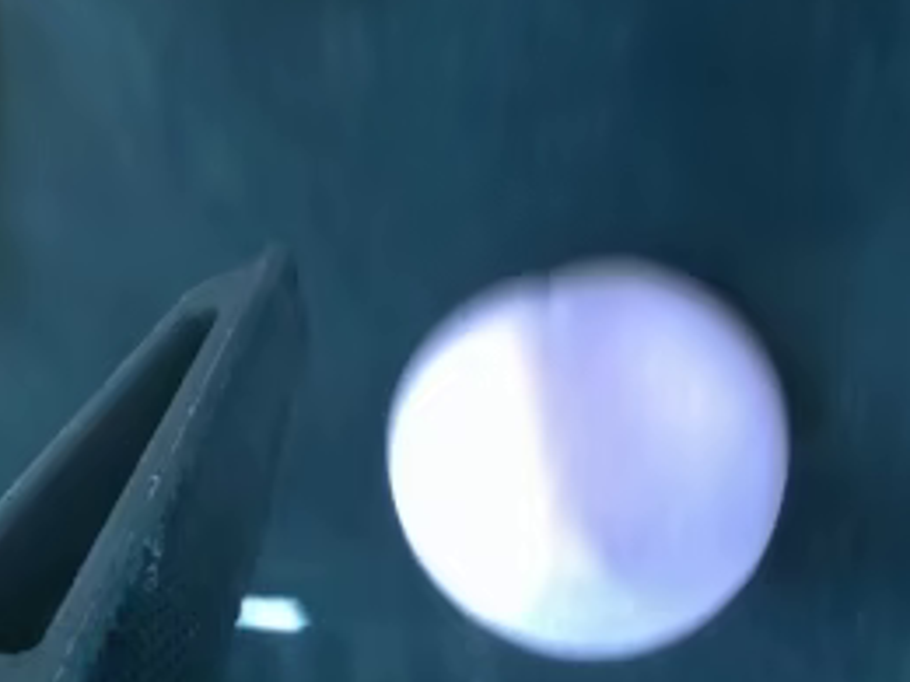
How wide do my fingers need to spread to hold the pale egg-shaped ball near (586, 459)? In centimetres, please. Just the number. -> 6.7
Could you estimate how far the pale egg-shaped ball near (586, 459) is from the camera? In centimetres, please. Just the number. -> 17.5
